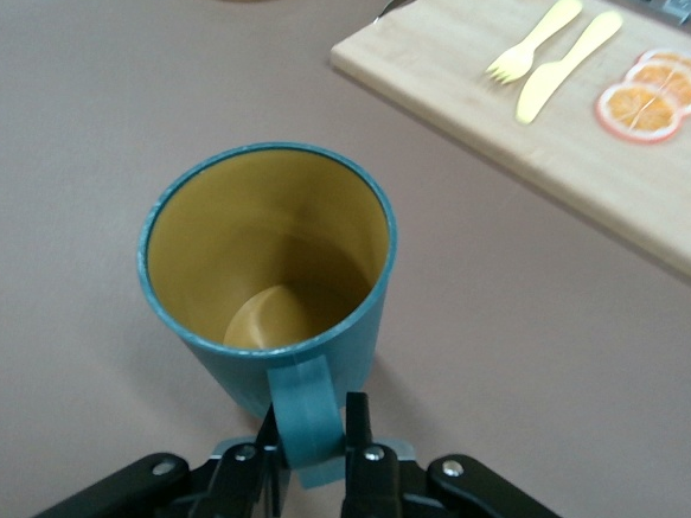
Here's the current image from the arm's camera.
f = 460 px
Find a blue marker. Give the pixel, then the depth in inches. Not in this picture.
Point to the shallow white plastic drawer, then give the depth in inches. No shallow white plastic drawer in this image.
How far is it from the spot at pixel (679,500) over to the spot at pixel (417,198)? Give it in inches. No need to be exact. Approximately 8 inches.
how far away is the cup @ (268,273) from the camera in this shot
Give it in inches. No need to be exact. Approximately 9 inches.
distance from camera to the spot at pixel (407,134)? Give it in inches. No need to be exact. Approximately 14 inches.
